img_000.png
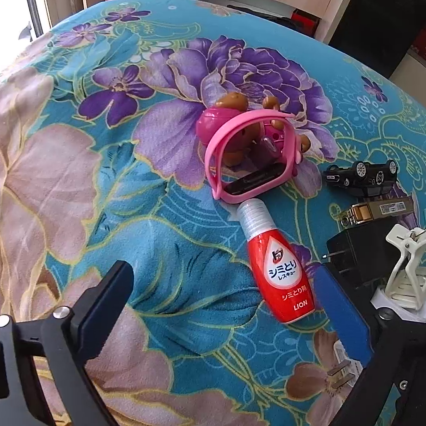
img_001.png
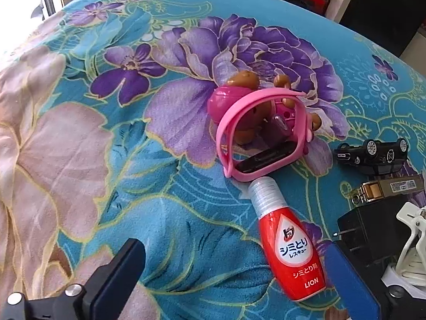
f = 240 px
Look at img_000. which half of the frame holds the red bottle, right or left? right
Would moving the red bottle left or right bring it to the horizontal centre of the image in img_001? left
